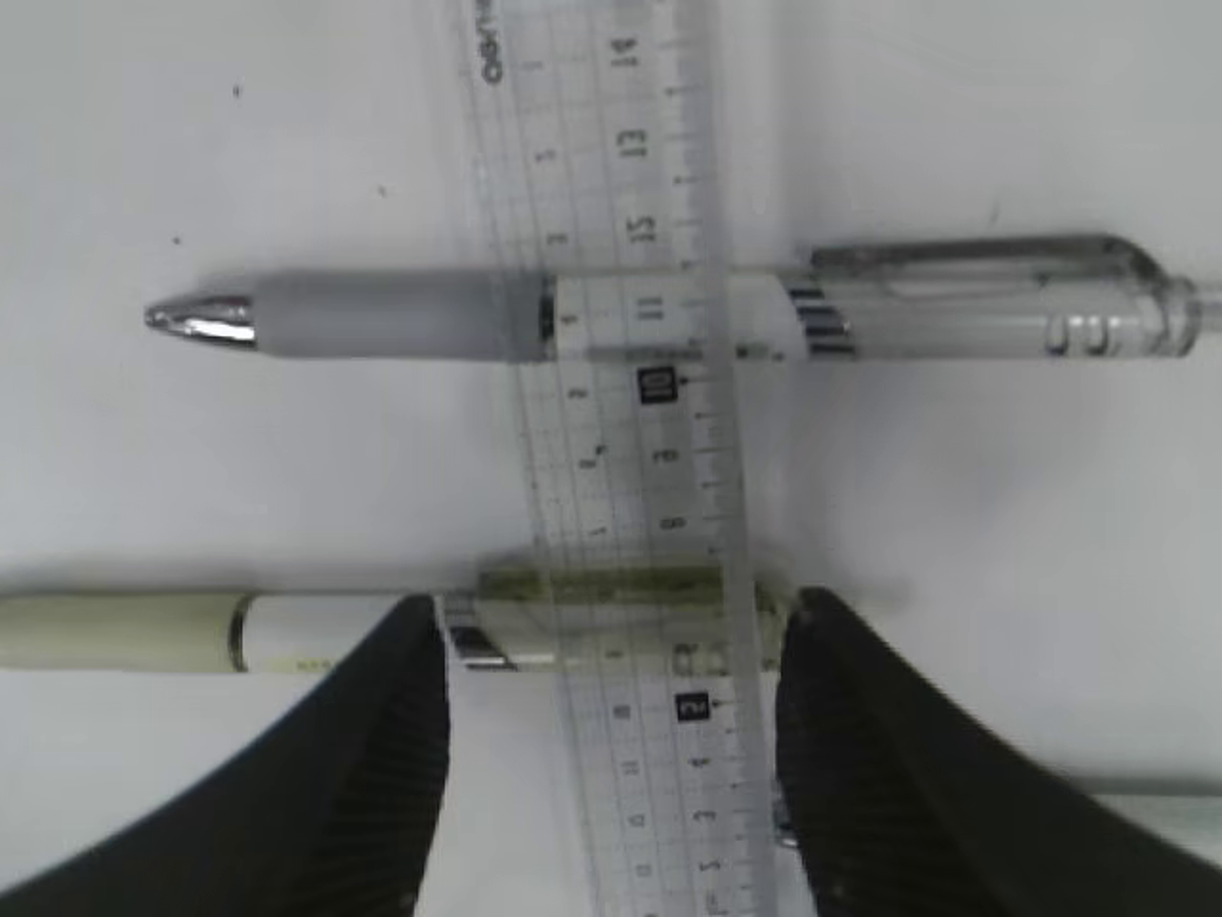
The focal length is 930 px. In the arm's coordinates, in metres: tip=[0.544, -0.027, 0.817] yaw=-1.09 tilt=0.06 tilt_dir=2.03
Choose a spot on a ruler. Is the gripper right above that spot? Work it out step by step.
Ruler: pixel (587, 100)
Going straight down, the gripper lands at: (610, 552)
Offset right in the picture ≈ -0.004 m
Offset up in the picture ≈ 0.062 m
Picture right, in the arm's axes = (cos(yaw), sin(yaw)) = (cos(-1.09), sin(-1.09)) = (0.462, -0.887)
Picture up, in the arm's axes = (-sin(yaw), cos(yaw)) = (0.887, 0.462)
Move = offset right * picture right + offset up * picture up = -0.004 * (0.462, -0.887) + 0.062 * (0.887, 0.462) = (0.053, 0.032) m
Goal = tip + move = (0.544, -0.027) + (0.053, 0.032) = (0.597, 0.005) m
Length of the move = sqrt(0.053^2 + 0.032^2) = 0.062 m
Lined up (within 0.02 m)? 0.062 >= 0.02, so no
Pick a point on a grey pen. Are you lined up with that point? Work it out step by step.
Grey pen: pixel (1045, 295)
Going straight down, the gripper lands at: (610, 552)
Offset right in the picture ≈ 0.056 m
Offset up in the picture ≈ 0.038 m
Picture right, in the arm's axes = (cos(yaw), sin(yaw)) = (cos(-1.09), sin(-1.09)) = (0.462, -0.887)
Picture up, in the arm's axes = (-sin(yaw), cos(yaw)) = (0.887, 0.462)
Move = offset right * picture right + offset up * picture up = 0.056 * (0.462, -0.887) + 0.038 * (0.887, 0.462) = (0.060, -0.032) m
Goal = tip + move = (0.544, -0.027) + (0.060, -0.032) = (0.604, -0.059) m
Length of the move = sqrt(0.060^2 + (-0.032)^2) = 0.068 m
Lined up (within 0.02 m)? 0.068 >= 0.02, so no
